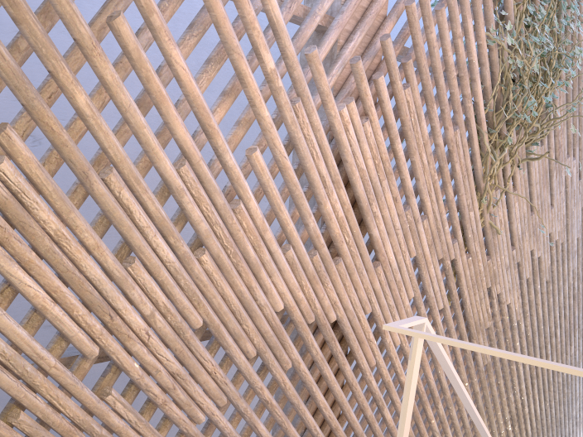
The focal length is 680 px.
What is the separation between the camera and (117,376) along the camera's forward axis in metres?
1.49

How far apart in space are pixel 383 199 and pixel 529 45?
1.01m

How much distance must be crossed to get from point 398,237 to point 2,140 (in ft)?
4.84

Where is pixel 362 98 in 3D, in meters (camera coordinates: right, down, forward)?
(0.20, -0.31, 2.14)

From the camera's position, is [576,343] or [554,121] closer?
[554,121]

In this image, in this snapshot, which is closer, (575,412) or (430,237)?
(430,237)

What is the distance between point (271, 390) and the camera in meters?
2.00

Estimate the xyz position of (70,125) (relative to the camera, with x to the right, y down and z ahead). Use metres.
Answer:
(-0.41, -0.16, 1.40)

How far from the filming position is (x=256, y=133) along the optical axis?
4001 millimetres

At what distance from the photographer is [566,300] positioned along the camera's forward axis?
4433mm

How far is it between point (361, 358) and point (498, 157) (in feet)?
3.44

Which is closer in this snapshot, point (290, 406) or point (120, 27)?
point (120, 27)

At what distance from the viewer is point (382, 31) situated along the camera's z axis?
7.51ft

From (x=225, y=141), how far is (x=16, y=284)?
2.01 feet

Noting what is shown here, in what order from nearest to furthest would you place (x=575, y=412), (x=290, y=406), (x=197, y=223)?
(x=197, y=223)
(x=290, y=406)
(x=575, y=412)

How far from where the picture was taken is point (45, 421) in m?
1.28

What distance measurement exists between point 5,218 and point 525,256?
285 cm

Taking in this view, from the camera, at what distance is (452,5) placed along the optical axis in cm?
250

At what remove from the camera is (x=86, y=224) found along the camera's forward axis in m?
1.35

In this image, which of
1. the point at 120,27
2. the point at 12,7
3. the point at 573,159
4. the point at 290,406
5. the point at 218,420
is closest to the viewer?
the point at 12,7

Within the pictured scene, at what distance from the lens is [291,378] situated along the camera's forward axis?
6.88 ft

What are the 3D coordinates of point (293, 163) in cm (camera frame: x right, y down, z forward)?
(1, -15, 224)

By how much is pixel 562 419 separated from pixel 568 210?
6.25 ft
